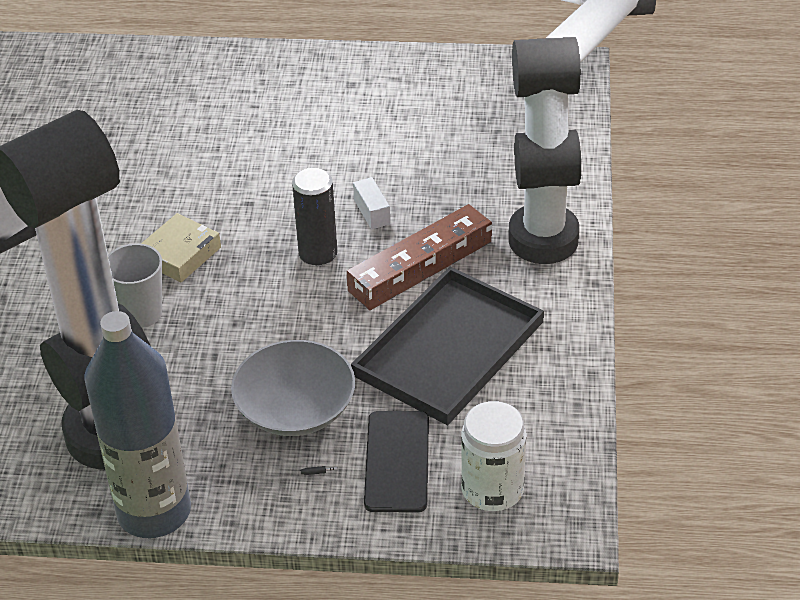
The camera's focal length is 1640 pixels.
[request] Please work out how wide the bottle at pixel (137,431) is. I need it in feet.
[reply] around 0.3ft
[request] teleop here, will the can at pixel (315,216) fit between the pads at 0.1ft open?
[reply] no
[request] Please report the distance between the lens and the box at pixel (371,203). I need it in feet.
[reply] around 7.4ft
